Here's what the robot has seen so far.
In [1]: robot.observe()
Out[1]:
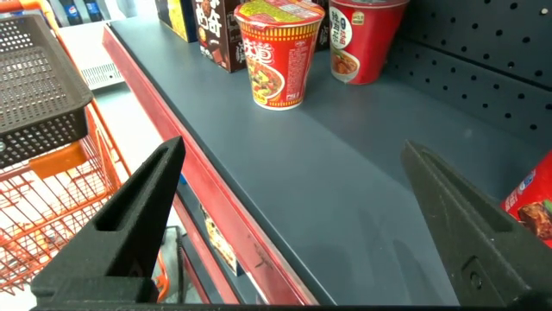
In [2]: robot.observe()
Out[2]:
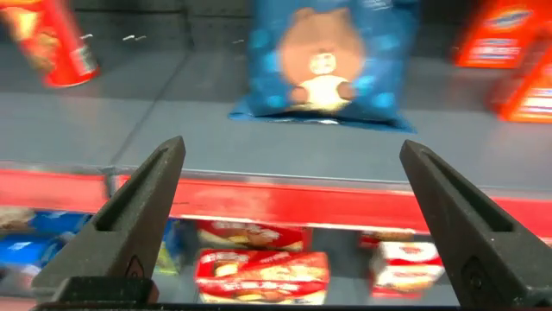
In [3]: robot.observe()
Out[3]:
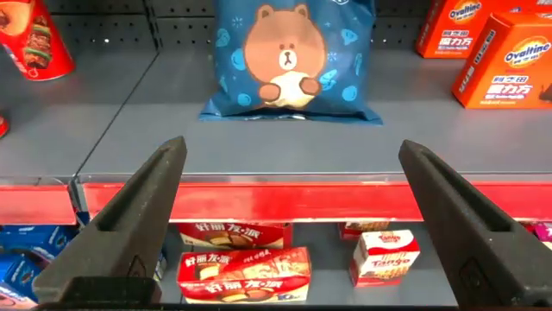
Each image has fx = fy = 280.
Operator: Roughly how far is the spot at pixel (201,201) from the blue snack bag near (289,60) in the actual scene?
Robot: 16.4 cm
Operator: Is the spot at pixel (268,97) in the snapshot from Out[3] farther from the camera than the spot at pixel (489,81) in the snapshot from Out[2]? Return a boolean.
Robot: false
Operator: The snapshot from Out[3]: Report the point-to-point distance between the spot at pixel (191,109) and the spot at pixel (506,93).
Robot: 38.4 cm
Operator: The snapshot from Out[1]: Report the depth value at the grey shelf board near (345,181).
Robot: 28.2 cm
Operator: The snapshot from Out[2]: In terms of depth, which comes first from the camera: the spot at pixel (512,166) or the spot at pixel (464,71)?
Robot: the spot at pixel (512,166)
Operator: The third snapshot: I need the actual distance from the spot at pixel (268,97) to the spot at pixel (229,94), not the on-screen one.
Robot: 4.2 cm
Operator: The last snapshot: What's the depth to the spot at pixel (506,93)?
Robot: 34.3 cm
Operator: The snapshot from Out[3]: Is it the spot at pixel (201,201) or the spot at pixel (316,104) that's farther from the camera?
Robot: the spot at pixel (316,104)
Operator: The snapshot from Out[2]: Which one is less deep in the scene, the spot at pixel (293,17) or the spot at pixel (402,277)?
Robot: the spot at pixel (293,17)
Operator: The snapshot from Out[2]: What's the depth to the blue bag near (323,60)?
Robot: 28.2 cm
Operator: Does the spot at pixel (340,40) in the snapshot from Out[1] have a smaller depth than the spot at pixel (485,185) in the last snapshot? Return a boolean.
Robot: false
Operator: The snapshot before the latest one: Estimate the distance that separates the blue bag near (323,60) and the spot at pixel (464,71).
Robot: 29.5 cm
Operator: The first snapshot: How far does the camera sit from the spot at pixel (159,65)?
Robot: 45.1 cm
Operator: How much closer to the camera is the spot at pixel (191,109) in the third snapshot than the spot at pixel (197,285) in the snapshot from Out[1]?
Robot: 60.5 cm
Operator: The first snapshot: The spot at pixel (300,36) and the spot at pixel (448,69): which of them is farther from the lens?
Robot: the spot at pixel (448,69)
